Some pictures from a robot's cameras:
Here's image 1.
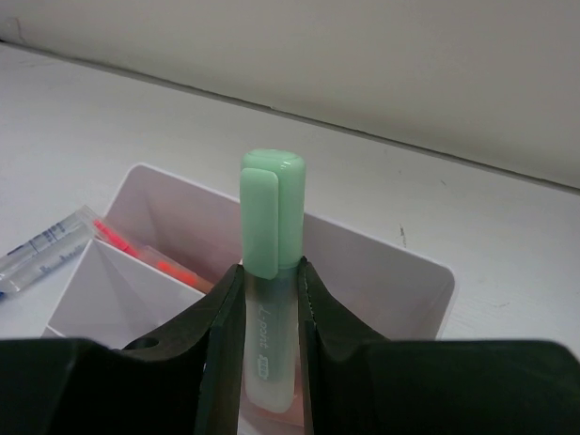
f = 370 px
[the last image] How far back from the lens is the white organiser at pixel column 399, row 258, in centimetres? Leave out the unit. 18
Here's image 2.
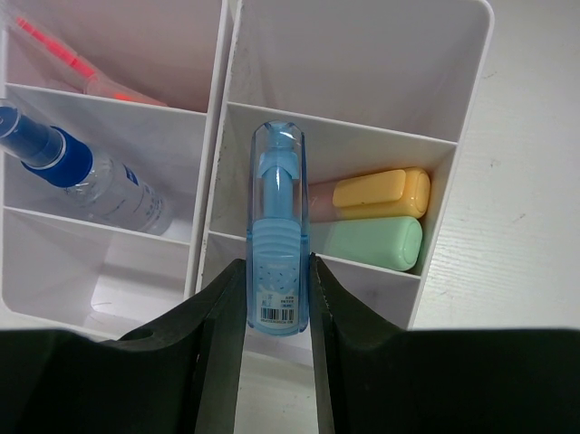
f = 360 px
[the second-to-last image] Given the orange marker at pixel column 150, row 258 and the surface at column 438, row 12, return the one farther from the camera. surface at column 438, row 12
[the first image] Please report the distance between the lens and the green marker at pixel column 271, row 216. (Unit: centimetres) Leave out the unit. 12
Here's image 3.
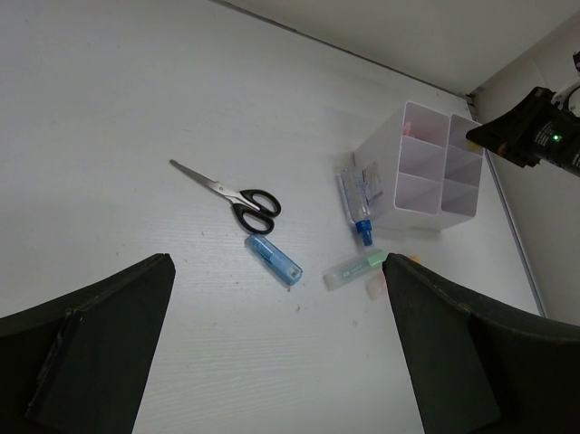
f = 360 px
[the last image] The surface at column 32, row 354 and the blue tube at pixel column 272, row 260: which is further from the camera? blue tube at pixel column 272, row 260
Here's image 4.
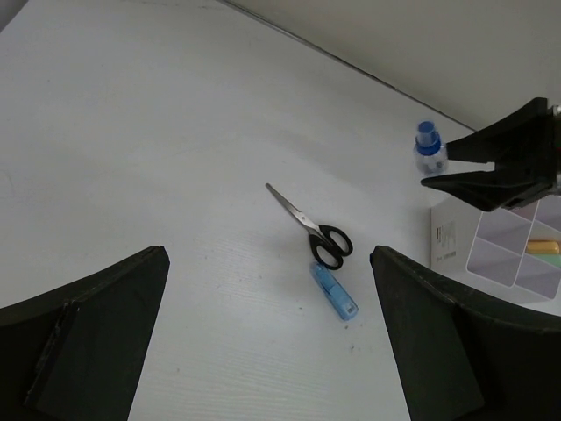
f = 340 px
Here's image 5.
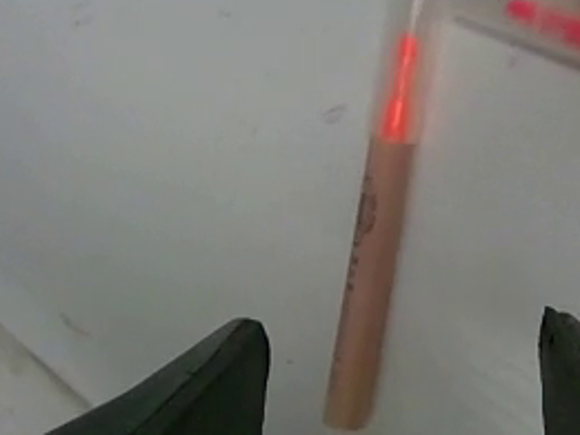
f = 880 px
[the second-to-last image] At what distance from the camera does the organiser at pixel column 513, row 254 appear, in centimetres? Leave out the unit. 51
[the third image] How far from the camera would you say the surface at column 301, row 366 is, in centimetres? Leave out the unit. 43
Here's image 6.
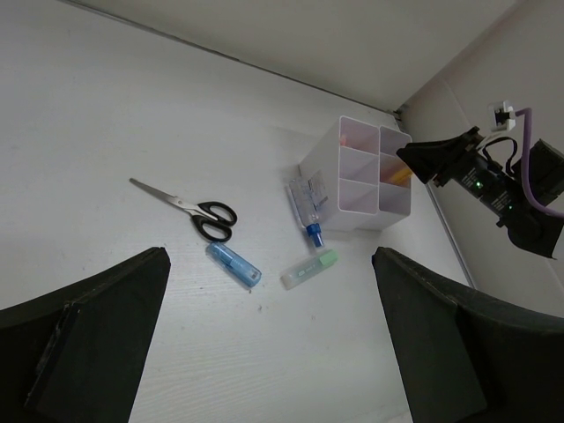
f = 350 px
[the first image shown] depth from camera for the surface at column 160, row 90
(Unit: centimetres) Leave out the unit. 53
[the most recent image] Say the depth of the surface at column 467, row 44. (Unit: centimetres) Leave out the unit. 84
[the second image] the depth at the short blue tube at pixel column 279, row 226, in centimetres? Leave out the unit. 13
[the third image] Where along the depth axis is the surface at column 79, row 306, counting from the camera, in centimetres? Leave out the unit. 9
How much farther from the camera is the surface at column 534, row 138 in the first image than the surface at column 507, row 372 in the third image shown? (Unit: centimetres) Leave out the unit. 30
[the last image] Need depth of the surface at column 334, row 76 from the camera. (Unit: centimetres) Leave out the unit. 85
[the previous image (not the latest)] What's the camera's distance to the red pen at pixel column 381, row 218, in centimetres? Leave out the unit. 22
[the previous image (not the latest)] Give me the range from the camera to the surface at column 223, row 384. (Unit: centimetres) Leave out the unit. 12
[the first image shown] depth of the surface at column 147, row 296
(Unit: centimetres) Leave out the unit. 25
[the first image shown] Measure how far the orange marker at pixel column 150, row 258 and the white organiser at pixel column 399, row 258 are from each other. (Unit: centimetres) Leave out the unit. 14
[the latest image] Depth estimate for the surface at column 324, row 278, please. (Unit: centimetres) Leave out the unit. 56
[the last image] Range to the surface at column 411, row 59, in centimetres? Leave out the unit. 84
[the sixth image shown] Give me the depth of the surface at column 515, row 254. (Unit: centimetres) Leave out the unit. 78
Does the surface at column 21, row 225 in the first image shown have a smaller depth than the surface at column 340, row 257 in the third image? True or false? True.
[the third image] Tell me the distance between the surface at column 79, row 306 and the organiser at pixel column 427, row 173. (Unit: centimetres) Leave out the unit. 57
